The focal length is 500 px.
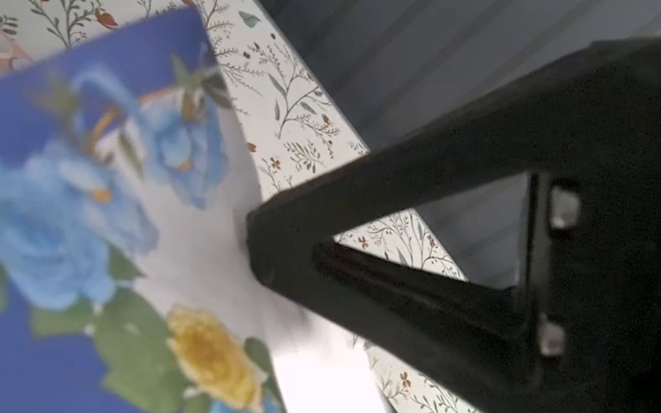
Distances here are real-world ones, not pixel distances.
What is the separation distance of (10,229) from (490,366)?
80mm

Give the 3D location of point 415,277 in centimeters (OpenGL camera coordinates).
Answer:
(1.7, -1.4, -10.1)

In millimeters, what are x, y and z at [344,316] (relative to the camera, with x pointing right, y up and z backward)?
(3, -22, -102)

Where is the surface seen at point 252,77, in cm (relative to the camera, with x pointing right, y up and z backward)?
(-7.3, 10.9, -49.7)

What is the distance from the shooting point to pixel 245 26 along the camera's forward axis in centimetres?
53.5

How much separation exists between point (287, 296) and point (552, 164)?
0.056 meters

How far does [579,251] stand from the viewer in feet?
0.254

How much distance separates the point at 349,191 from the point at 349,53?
22.97 inches

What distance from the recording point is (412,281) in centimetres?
10.0

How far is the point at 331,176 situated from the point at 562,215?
4.1 centimetres

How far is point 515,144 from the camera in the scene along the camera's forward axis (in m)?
0.082

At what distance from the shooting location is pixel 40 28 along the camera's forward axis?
341 millimetres

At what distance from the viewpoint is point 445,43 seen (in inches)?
24.24

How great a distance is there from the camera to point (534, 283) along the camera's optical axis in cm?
8.5

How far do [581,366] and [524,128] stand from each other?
38 millimetres

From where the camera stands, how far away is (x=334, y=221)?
98 millimetres

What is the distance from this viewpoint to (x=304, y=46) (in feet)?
2.190
